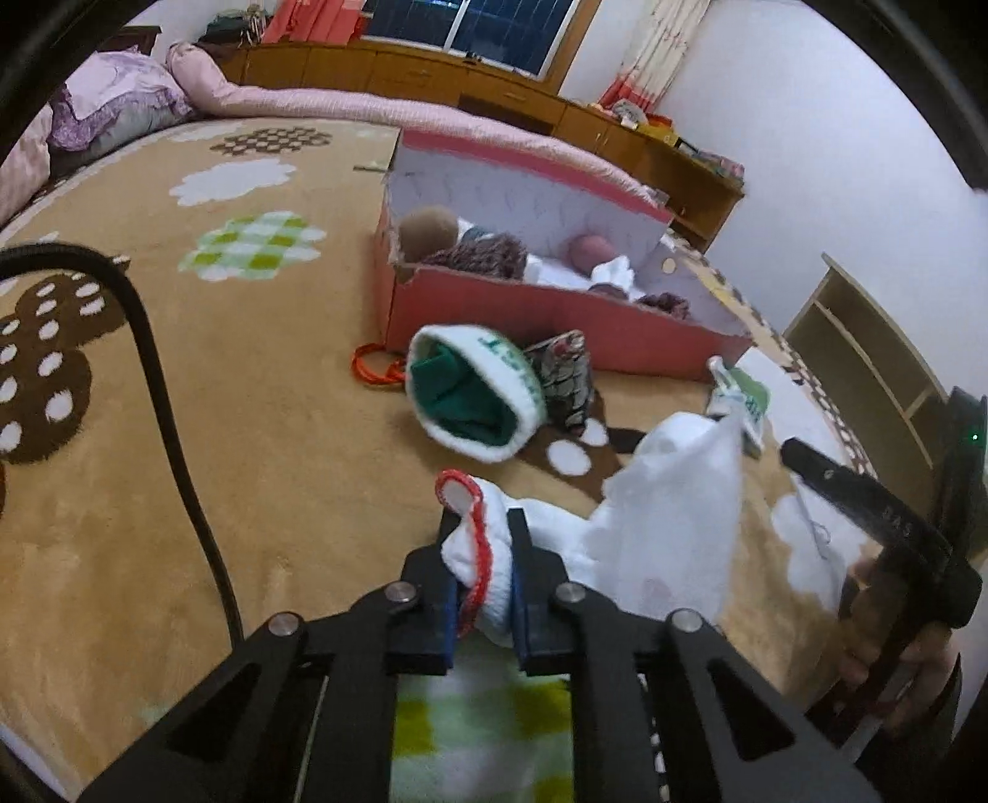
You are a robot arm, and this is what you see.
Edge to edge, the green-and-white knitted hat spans 5.8 cm.
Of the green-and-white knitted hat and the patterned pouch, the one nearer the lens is the green-and-white knitted hat.
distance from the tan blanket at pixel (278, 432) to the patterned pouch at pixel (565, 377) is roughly 12.5 cm
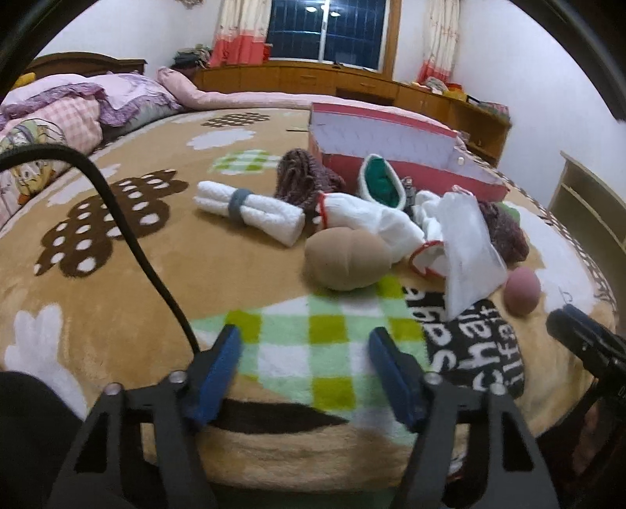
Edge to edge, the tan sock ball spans 3.8 cm.
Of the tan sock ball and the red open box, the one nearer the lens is the tan sock ball.
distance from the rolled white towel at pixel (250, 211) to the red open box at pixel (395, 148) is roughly 30.9 cm
